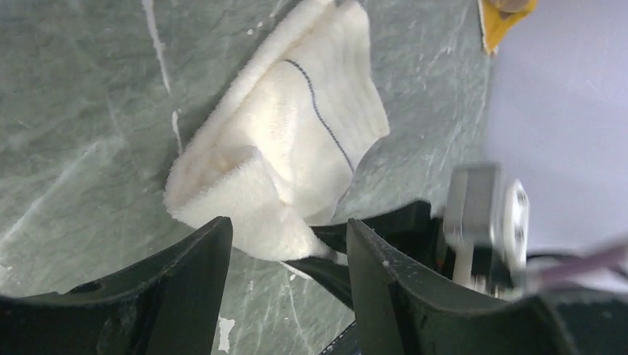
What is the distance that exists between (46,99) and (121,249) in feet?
0.319

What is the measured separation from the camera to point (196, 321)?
3.89 inches

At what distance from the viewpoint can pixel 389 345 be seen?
0.257 ft

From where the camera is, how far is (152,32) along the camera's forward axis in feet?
0.658

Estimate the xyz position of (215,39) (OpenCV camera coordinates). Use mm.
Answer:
(-66, -91, 230)

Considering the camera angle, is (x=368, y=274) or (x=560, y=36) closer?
(x=368, y=274)

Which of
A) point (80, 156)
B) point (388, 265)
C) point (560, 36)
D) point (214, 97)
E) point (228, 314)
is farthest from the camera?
point (560, 36)

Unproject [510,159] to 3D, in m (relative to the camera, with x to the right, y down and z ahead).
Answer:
(0.397, -0.036, 0.720)

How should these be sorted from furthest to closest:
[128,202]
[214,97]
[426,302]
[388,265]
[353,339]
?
[353,339], [214,97], [128,202], [388,265], [426,302]

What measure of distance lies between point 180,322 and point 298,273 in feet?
0.852

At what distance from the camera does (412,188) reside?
49.9 cm

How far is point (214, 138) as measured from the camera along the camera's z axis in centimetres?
22.8

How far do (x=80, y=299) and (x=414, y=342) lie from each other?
6.0 centimetres

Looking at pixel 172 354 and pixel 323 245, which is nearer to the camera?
pixel 172 354

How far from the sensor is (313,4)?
0.877 ft

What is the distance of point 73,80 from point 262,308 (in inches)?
9.47

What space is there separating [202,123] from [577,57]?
25.20 inches

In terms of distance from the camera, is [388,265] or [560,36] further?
[560,36]

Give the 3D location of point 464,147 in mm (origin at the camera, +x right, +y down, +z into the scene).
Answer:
(260, -52, 613)

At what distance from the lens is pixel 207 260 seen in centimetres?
11.1

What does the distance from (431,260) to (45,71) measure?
0.233 meters

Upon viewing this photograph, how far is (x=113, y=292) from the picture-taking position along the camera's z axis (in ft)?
0.225

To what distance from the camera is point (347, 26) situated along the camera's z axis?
26.7cm
